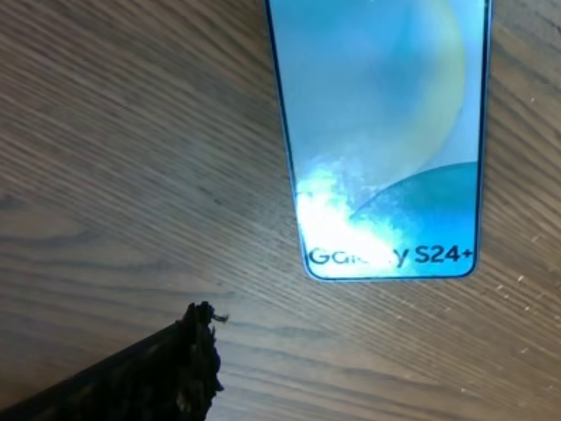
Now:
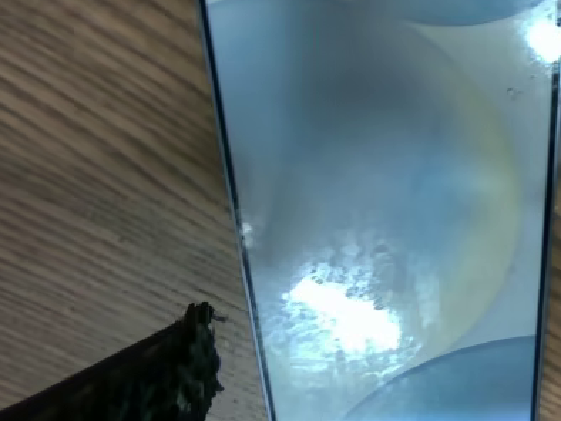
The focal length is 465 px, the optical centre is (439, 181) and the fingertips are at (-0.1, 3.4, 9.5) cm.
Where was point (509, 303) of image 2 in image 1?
[457, 138]
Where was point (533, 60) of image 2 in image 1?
out of view
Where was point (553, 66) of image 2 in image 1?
out of view
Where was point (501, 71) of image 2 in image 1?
out of view
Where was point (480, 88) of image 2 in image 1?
out of view
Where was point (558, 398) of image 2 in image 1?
[497, 217]
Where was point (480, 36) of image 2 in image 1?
out of view
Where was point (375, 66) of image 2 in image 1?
out of view
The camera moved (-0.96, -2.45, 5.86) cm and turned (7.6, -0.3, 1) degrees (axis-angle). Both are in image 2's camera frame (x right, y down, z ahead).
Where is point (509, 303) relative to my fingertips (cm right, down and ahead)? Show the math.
Same point in image 1: (457, 138)
Lens distortion: small
With the camera's turn undone = (457, 138) rotated by (-7.6, 0.3, -1) degrees = (459, 199)
Disparity in y = 199 - 303 = -104 px
Pixels from centre = 199 - 181 = 18 px
Depth = (focal length * move down - pixels from centre * move ahead) / disparity = (465 * (-2.45) - 18 * 5.86) / (-104) = (-1139.25 - 105.48) / (-104) = -1244.73 / (-104) = 12.0 cm
Right of the camera = (x - centre x) * depth / focal length = (509 - 439) * 12.0 / 465 = 1.8 cm
Down from the camera = (y - centre y) * depth / focal length = (303 - 181) * 12.0 / 465 = 3.1 cm
Offset = (right, down, depth) - fingertips = (1.8, 3.1, 12.0) - (-0.1, 3.4, 9.5) = (1.9, -0.3, 2.5) cm
Would closing now pinch that exact spot? no
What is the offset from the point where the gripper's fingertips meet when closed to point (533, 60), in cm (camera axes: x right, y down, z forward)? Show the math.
Same point in image 1: out of view, so can't triangulate
Depth by eye ≈ 9.9 cm
Right of the camera = (x - centre x) * depth / focal length = (533 - 439) * 9.9 / 465 = 2.0 cm
Down from the camera = (y - centre y) * depth / focal length = (60 - 181) * 9.9 / 465 = -2.6 cm
Offset = (right, down, depth) - fingertips = (2.0, -2.6, 9.9) - (-0.1, 3.4, 9.5) = (2.1, -6.0, 0.4) cm
Would closing now pinch that exact spot? no
